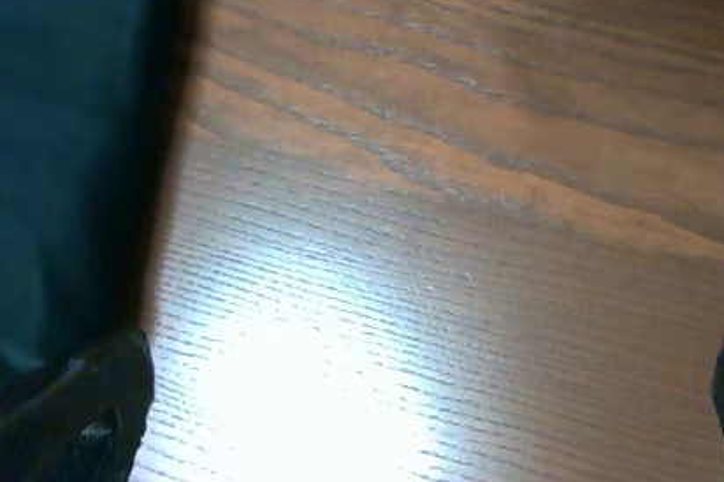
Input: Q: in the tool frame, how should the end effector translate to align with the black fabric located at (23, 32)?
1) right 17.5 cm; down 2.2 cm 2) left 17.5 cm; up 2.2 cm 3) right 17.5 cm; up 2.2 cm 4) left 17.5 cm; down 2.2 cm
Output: 2
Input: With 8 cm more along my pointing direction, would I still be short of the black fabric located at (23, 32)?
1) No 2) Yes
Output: 2
